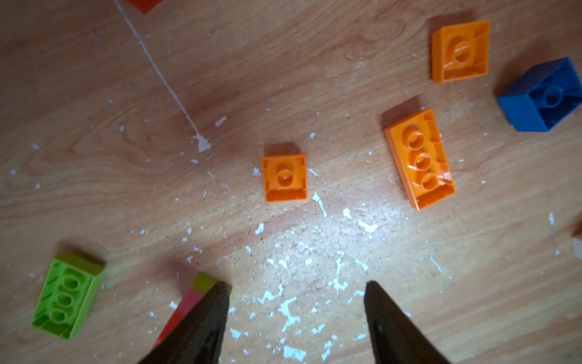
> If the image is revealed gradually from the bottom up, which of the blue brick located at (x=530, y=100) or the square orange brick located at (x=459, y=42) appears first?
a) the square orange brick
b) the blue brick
b)
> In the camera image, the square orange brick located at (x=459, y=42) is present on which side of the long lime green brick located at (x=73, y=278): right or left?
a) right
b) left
a)
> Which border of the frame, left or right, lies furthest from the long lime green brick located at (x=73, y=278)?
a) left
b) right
b)
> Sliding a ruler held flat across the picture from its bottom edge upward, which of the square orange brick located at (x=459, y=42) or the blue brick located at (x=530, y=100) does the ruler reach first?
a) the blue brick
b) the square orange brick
a)
